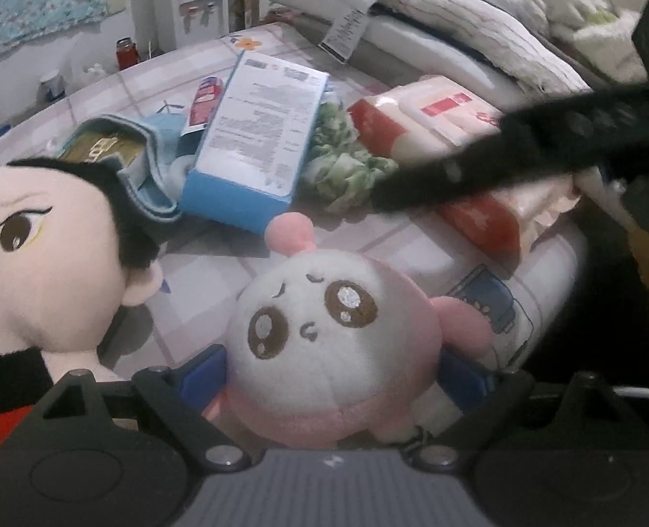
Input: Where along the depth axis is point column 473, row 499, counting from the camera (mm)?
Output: 46 millimetres from the camera.
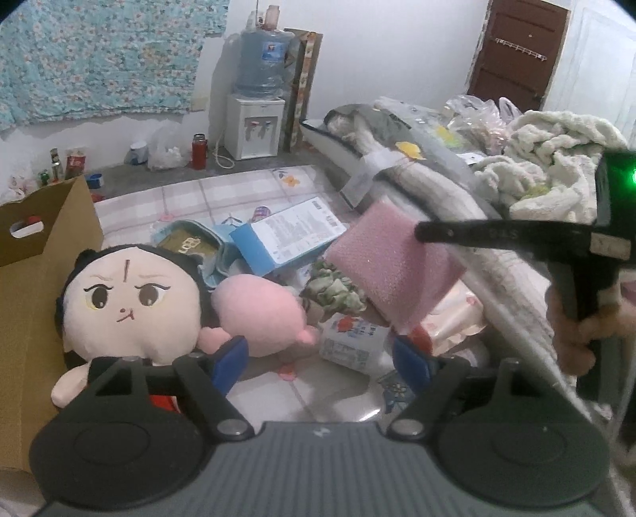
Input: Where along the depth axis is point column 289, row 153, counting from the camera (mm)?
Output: 1703 millimetres from the camera.
